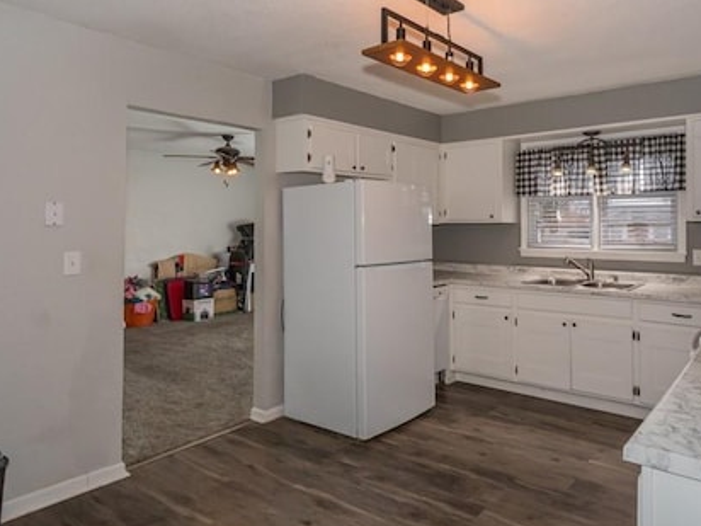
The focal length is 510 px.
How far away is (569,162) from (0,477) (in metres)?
3.91

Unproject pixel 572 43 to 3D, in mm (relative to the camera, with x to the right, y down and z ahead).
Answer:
(1241, -1227, 2594)

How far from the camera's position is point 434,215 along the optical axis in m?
4.48

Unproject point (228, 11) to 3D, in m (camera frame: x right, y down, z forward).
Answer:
(-0.56, -1.19, 2.42)

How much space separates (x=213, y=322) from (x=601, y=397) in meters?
5.00

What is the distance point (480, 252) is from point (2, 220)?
3410 mm

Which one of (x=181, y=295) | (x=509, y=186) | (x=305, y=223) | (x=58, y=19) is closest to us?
(x=58, y=19)

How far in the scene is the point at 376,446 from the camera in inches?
120

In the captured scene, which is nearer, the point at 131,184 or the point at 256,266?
the point at 256,266

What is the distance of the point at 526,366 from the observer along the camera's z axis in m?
3.63

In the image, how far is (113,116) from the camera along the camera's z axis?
2834 mm

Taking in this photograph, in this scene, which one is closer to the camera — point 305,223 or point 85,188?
point 85,188

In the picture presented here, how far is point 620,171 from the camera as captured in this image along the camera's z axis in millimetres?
3607

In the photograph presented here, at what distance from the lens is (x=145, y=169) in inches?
290

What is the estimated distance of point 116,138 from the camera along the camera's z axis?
285 cm

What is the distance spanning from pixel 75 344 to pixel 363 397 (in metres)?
1.52

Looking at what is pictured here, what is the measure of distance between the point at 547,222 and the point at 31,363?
359 centimetres

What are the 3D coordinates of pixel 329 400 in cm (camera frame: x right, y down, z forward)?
(-11, 85, 327)

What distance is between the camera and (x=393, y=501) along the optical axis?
2.45 meters

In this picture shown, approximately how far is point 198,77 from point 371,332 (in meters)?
1.86

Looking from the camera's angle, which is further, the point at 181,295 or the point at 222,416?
the point at 181,295

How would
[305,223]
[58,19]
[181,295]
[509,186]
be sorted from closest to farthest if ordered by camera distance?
[58,19] → [305,223] → [509,186] → [181,295]

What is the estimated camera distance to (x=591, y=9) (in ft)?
7.08
